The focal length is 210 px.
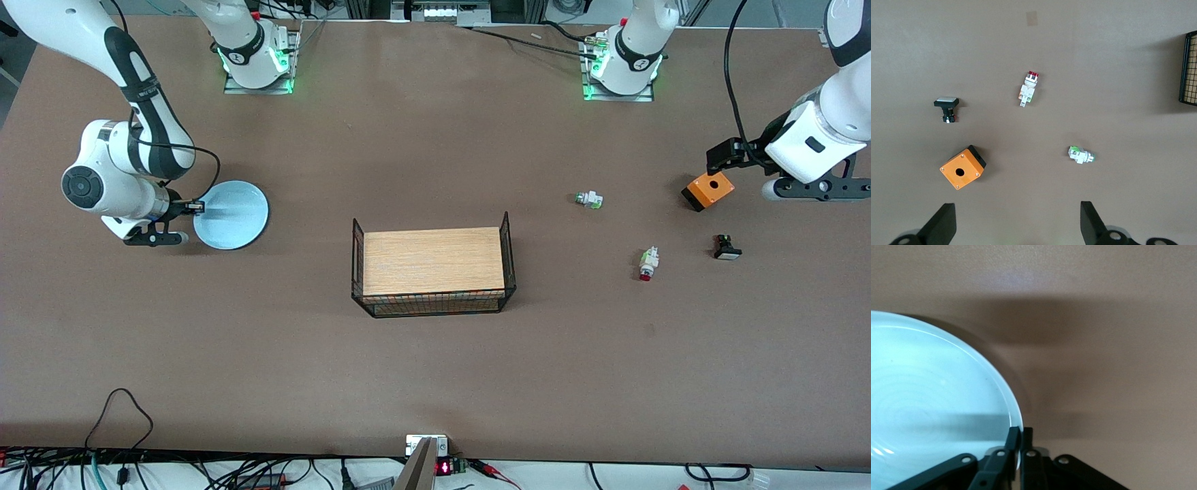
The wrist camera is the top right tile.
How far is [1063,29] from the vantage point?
0.483 meters

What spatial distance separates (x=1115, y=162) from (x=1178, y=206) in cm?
23.6

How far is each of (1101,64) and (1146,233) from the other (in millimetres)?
513

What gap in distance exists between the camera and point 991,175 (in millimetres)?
586

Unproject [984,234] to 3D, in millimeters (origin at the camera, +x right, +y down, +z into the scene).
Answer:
(-151, 344, 639)

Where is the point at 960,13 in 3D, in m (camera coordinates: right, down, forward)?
(-0.167, -0.247, 0.481)

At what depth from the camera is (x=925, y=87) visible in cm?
52.7

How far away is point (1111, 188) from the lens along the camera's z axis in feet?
1.914

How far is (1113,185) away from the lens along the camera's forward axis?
1.906 ft

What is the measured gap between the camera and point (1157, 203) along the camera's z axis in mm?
591

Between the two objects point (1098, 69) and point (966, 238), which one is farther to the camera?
point (966, 238)

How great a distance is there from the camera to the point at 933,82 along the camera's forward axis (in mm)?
524

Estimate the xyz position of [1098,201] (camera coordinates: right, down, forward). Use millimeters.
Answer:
(183, 225, 596)

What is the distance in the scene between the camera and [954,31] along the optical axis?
1.612 feet

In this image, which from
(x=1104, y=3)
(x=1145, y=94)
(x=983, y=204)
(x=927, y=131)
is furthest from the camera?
(x=983, y=204)

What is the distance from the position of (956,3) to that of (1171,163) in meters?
0.665

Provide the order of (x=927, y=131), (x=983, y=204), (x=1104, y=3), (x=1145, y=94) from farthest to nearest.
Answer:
(x=983, y=204) > (x=927, y=131) > (x=1145, y=94) > (x=1104, y=3)

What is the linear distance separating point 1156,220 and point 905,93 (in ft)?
2.539

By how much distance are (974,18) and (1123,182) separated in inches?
22.15

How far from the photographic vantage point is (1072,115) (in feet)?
1.751

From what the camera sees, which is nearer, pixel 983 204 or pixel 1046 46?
pixel 1046 46

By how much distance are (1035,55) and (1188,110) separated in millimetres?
400
